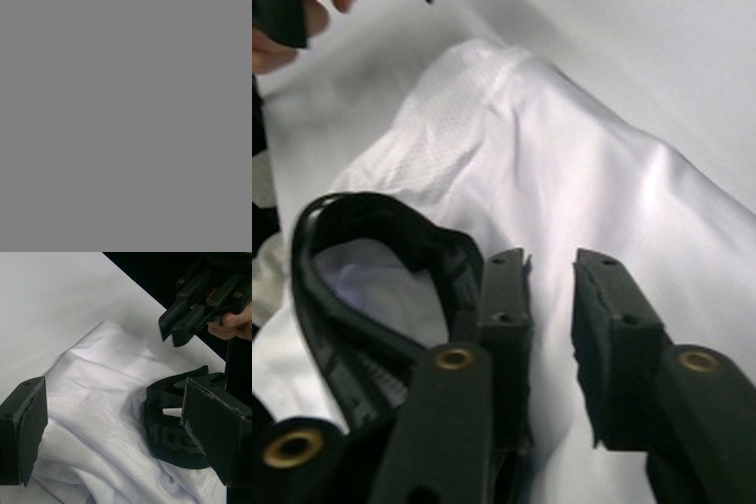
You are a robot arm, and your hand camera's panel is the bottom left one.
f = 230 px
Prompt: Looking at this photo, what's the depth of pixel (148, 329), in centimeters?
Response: 35.9

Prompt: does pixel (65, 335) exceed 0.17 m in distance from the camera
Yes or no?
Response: Yes

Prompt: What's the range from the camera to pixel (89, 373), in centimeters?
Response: 21.6

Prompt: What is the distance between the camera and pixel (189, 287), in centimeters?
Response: 24.1

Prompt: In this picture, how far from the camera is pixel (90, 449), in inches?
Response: 5.5

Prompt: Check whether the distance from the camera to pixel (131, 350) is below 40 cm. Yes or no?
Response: Yes

